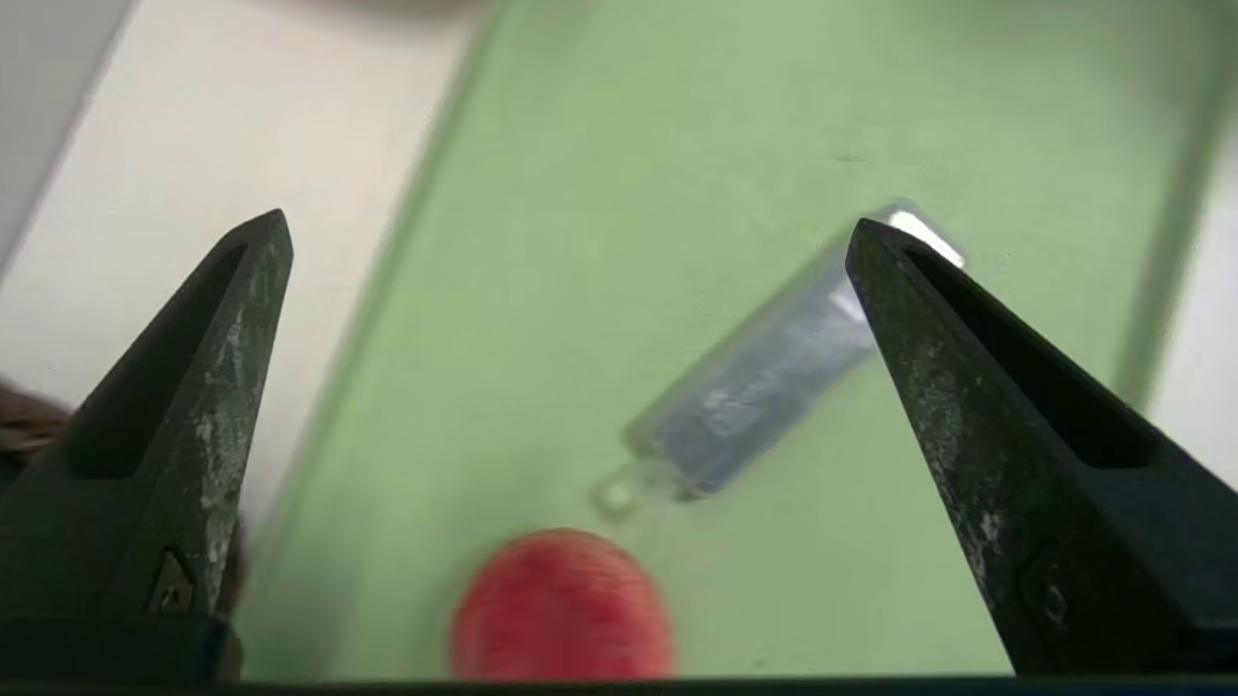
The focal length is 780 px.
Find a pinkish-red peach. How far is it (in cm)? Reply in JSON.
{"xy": [561, 605], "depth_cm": 21.7}
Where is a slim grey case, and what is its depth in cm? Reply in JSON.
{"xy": [762, 396], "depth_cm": 27.0}
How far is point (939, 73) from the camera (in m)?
0.296
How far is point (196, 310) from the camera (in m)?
0.098
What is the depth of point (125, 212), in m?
0.345
